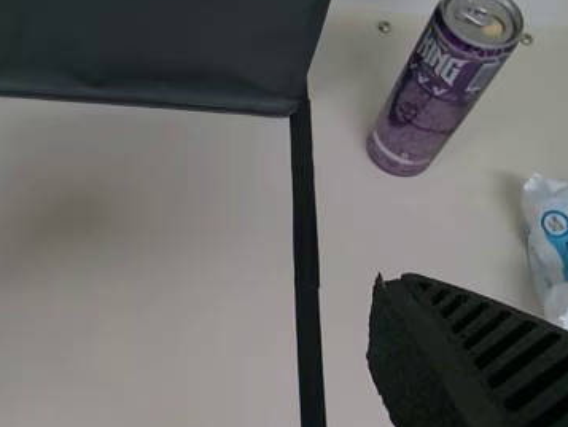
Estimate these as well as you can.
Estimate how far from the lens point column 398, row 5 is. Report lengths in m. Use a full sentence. The distance from the camera to point column 398, row 5 is 0.635 m.
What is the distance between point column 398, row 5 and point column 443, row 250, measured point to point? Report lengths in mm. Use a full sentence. The direct distance between point column 398, row 5 and point column 443, row 250 works out to 258 mm.
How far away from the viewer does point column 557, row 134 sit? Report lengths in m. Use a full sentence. The z-distance from the camera to point column 557, row 134 is 0.601 m.
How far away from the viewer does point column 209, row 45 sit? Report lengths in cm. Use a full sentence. The range from the camera to point column 209, row 45 is 48.1 cm.
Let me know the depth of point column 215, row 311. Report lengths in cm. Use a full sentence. Looking through the camera, point column 215, row 311 is about 45.6 cm away.
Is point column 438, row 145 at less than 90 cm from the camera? Yes
